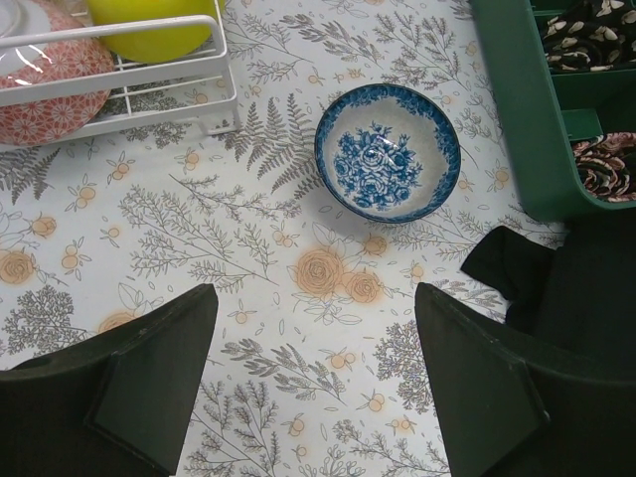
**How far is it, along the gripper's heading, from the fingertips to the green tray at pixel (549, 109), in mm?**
Around 200 mm to go.

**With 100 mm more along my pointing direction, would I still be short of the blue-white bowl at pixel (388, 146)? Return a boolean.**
True

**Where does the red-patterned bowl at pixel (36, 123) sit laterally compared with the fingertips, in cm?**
About 19.1 cm to the left.

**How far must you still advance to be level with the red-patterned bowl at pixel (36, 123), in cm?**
14.9 cm from the fingertips.

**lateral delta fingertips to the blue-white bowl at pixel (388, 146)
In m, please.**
Best guess: 0.064 m to the right.

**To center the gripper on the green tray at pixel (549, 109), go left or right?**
My answer: right.

